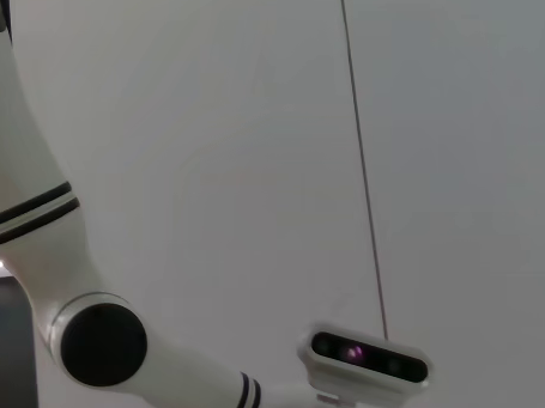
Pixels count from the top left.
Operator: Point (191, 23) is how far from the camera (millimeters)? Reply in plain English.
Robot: 835 mm from the camera.
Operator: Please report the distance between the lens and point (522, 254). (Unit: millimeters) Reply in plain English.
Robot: It's about 821 mm away.
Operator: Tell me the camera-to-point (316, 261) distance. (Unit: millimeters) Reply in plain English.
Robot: That's 807 mm.
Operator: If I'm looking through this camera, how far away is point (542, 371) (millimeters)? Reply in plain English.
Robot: Roughly 809 mm.
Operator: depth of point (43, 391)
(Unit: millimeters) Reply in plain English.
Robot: Looks like 771 mm.
